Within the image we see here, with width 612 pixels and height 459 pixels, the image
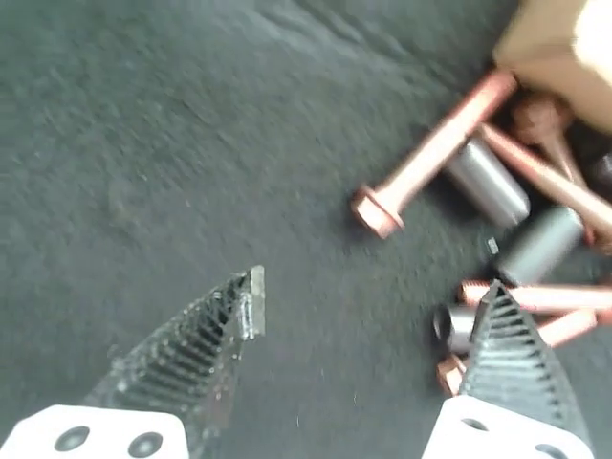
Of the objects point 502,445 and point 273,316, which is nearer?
point 502,445

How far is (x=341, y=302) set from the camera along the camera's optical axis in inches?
6.50

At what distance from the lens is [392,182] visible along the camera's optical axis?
145mm

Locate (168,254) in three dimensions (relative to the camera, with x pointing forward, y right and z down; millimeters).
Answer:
(154, -45, 11)

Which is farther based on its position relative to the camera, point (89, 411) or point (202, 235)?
point (202, 235)

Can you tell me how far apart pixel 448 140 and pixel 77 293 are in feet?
0.45

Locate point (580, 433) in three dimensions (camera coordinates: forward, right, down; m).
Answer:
(0.075, 0.049, 0.036)

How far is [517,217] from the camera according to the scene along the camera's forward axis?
0.15 m

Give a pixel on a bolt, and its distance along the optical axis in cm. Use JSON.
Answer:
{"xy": [436, 153], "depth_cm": 14.5}

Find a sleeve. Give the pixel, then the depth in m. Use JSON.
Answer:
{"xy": [489, 182], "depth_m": 0.150}

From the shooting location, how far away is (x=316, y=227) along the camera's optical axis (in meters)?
0.16

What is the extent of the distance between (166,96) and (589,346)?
193 mm

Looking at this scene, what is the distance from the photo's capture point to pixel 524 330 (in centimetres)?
10.1

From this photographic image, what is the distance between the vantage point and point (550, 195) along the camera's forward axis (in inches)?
6.10

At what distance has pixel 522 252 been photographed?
0.517 ft

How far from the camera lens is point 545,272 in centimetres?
16.0

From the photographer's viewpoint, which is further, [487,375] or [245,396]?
[245,396]

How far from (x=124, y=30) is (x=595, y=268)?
195mm

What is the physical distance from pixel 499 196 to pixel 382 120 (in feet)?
0.16
